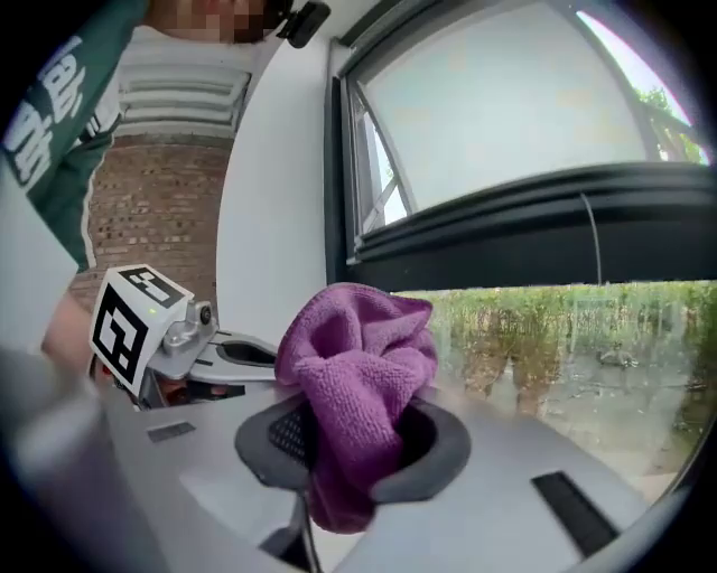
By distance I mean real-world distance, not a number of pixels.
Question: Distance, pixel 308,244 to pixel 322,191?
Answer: 15.6 cm

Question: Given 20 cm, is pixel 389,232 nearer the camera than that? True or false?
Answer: false

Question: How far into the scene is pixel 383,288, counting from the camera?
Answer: 33.9 cm

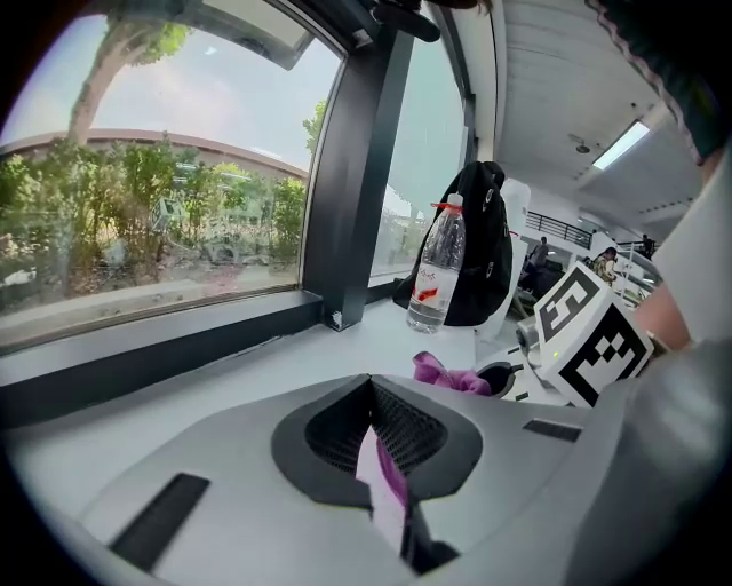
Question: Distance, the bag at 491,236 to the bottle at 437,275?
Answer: 18.9 cm

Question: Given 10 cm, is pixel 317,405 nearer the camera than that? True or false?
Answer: true

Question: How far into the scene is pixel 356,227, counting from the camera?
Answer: 26.5 cm

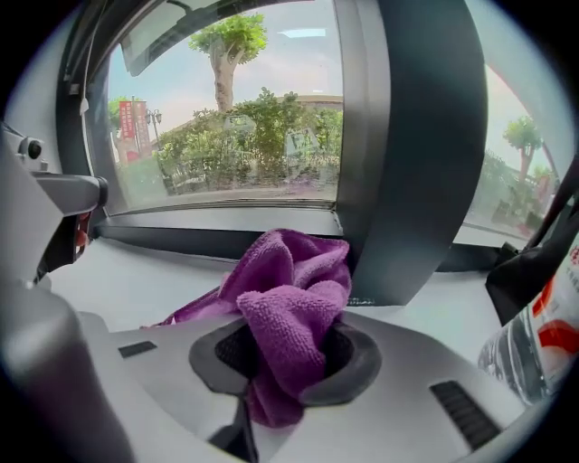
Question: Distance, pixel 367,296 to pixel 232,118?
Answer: 27.5 cm

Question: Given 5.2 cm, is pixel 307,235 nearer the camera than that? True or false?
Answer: false

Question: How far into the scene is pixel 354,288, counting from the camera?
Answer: 9.8 cm

